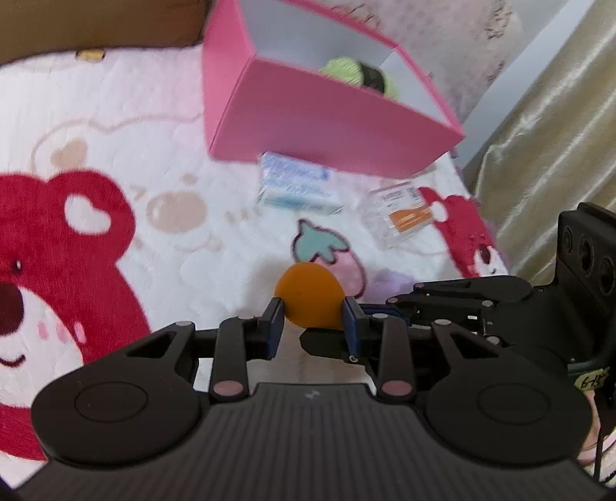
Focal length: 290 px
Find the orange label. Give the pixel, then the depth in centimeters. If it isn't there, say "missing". 404,218, 29.1 centimeters
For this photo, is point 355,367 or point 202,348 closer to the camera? point 202,348
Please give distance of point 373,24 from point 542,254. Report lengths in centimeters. 72.3
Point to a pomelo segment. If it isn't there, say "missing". missing
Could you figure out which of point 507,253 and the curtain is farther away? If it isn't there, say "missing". point 507,253
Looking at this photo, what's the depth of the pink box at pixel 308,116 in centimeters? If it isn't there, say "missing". 21.7
